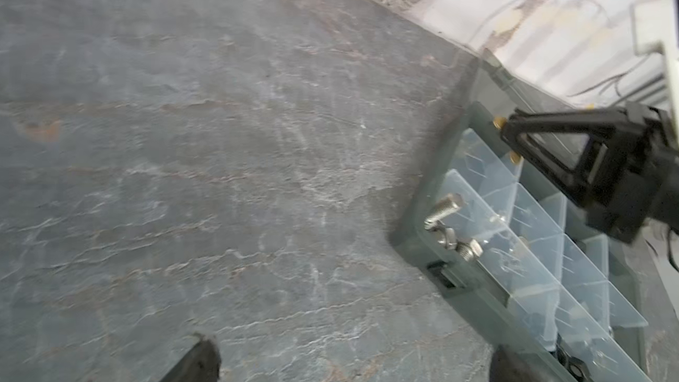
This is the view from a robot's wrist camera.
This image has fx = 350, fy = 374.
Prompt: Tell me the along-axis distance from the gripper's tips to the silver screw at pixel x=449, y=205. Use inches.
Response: Still 7.3 inches.

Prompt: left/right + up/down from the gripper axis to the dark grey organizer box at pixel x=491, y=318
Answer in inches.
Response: Shift 4.5 inches right and 6.1 inches down.

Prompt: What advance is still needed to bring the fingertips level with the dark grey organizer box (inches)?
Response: That'd be 5.5 inches.

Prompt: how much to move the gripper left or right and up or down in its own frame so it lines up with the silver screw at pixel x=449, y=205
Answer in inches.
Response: Move 3.2 inches right and 3.1 inches down.

